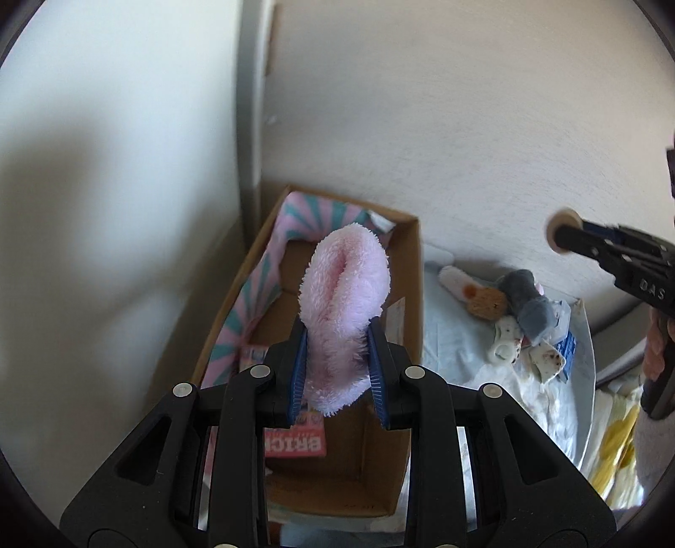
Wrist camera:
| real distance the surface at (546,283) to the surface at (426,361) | 28.9 centimeters |
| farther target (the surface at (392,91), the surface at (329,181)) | the surface at (329,181) |
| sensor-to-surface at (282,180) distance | 33.2 centimeters |
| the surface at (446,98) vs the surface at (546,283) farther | the surface at (546,283) |
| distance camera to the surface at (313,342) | 11.0 centimeters |
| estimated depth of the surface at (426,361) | 30.4 centimeters |
